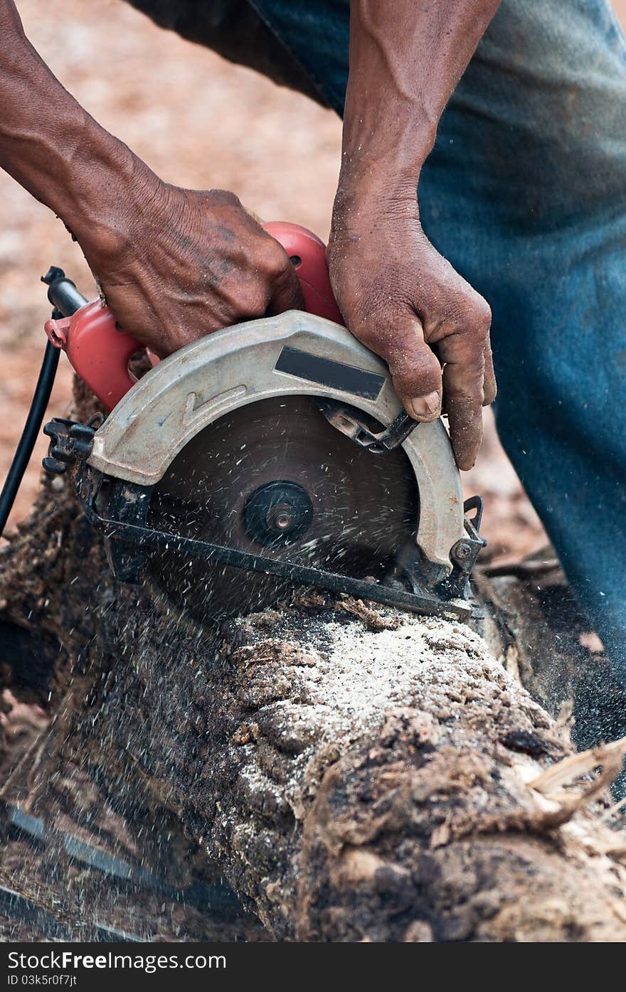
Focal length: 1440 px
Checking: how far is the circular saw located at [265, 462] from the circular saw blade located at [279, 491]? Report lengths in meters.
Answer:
0.022 meters
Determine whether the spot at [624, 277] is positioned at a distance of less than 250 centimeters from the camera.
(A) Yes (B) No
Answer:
(A)
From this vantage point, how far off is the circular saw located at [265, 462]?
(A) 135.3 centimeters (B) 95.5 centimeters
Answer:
(B)
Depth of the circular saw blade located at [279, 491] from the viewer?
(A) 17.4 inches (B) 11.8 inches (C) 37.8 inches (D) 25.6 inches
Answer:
(C)
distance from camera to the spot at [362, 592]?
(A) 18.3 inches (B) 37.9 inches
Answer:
(B)
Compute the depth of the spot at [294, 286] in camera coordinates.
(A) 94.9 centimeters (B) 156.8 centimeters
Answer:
(A)
